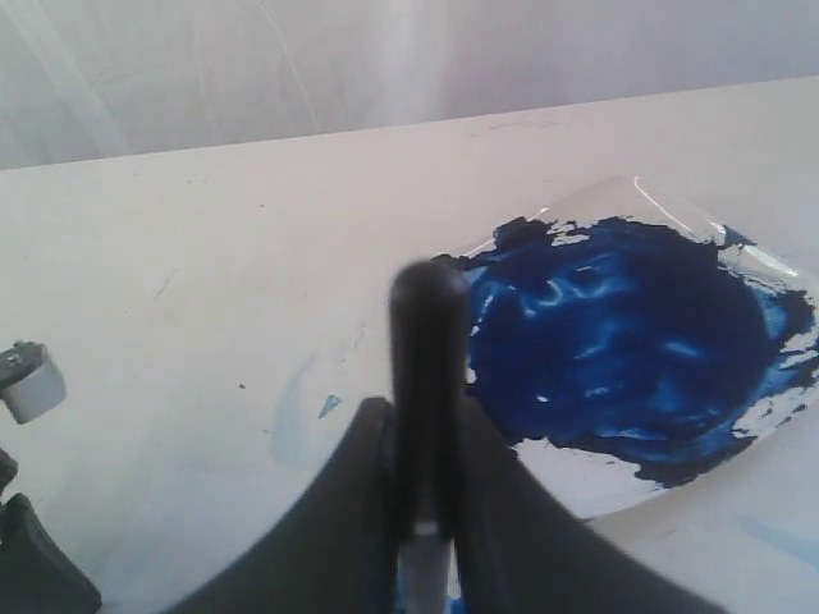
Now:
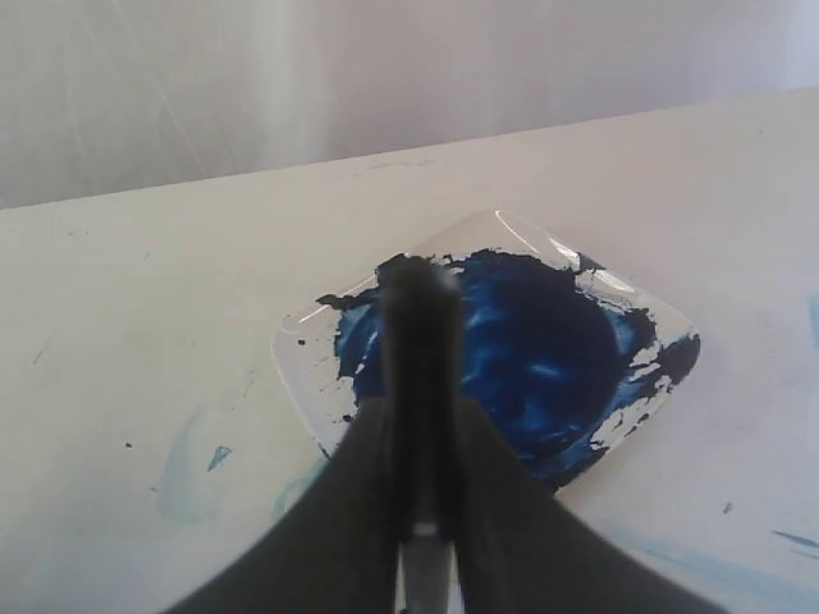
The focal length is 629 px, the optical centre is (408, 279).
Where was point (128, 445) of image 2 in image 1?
[241, 386]
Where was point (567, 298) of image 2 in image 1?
[708, 274]
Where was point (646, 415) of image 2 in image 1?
[803, 405]
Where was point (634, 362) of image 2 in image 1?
[786, 348]
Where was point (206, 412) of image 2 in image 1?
[318, 360]
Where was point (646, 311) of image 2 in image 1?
[804, 293]
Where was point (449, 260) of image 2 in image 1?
[573, 226]
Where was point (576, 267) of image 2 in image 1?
[720, 242]
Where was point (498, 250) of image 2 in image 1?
[629, 218]
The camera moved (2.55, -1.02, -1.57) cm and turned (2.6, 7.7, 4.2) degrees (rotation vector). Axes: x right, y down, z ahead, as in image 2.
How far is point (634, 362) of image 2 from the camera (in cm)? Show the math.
Match in image 1: (786, 348)
Lens distortion: small
Without the rotation = (786, 348) rotated by (-2.6, -7.7, -4.2) degrees = (685, 348)
Shift in x = 685 - 634 = 51 px
Pixels from centre = 685 - 408 = 277 px
Depth = (focal length · move right - pixels from centre · move ahead) / shift = (629 · 2.55 - 277 · (-1.57)) / 51 = (1603.95 - (-434.89)) / 51 = 2038.84 / 51 = 40.0 cm
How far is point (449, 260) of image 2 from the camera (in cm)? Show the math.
Match in image 1: (573, 226)
Lens distortion: small
Without the rotation = (573, 226) rotated by (-2.6, -7.7, -4.2) degrees = (482, 247)
Shift in x = 482 - 449 = 33 px
Pixels from centre = 482 - 408 = 74 px
Depth = (focal length · move right - pixels from centre · move ahead) / shift = (629 · 2.55 - 74 · (-1.57)) / 33 = (1603.95 - (-116.18)) / 33 = 1720.13 / 33 = 52.1 cm
